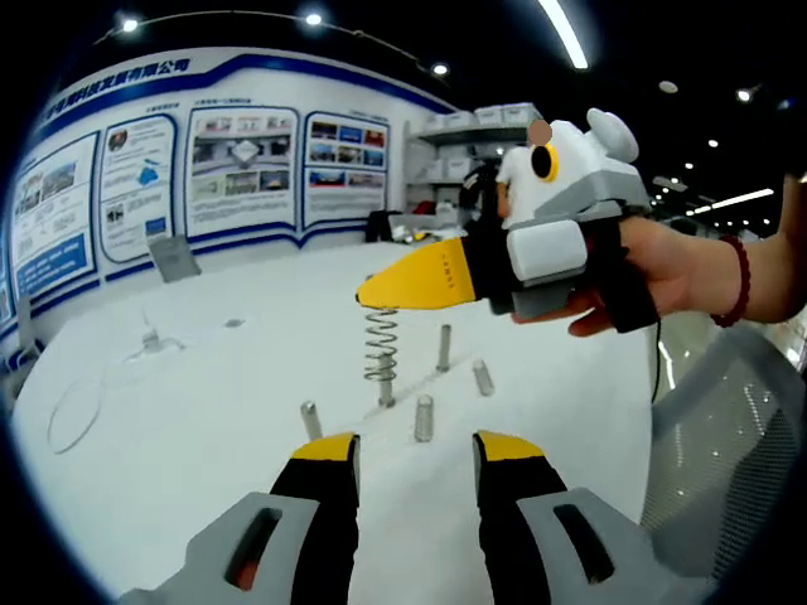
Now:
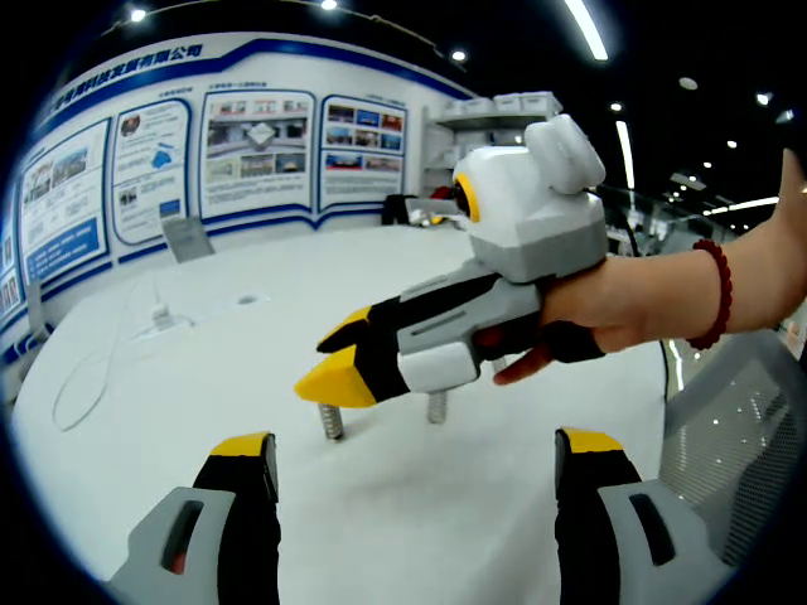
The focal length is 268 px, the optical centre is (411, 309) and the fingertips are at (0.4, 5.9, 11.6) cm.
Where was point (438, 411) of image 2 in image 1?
[424, 428]
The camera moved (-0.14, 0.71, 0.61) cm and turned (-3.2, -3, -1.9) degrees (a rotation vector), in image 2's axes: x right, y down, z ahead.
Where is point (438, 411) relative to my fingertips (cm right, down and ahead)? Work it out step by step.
Same point in image 1: (424, 428)
Lens distortion: small
Corrected for the turn = (424, 428) rotated by (3.2, 3, 1.9) degrees = (434, 411)
Shift in x = 434 − 438 = -4 px, too small to triangulate
Estimated depth ≈ 21.7 cm
Right of the camera ≈ 2.4 cm
Down from the camera ≈ 8.8 cm
Offset = (right, down, depth) − fingertips = (2.4, 8.8, 21.7) − (0.4, 5.9, 11.6) = (2.0, 2.9, 10.1) cm
Between the fingers? no
